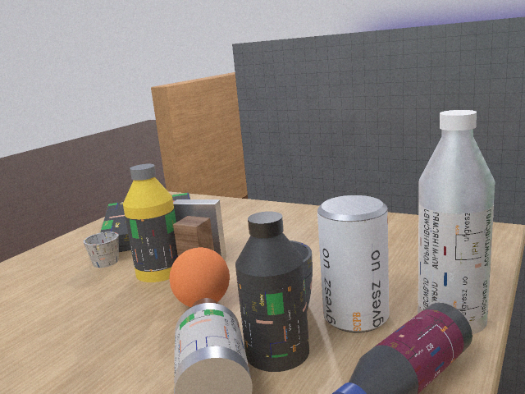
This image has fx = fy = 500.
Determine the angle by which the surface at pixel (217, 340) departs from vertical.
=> 74°
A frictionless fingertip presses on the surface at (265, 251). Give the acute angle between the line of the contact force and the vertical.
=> 57°
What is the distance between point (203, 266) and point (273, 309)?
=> 0.13 m
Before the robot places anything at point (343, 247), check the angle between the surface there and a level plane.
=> 90°
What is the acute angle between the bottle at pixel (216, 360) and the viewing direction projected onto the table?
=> 8°
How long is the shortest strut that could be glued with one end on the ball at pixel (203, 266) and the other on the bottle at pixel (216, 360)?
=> 0.04 m
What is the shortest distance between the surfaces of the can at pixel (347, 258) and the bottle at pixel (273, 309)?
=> 0.03 m
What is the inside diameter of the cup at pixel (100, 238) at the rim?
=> 0.04 m
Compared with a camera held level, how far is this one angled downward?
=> 17°
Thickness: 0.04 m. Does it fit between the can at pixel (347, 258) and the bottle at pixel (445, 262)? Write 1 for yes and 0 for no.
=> 0
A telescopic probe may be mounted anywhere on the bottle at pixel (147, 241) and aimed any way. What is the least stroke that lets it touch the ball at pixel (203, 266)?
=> 0.05 m
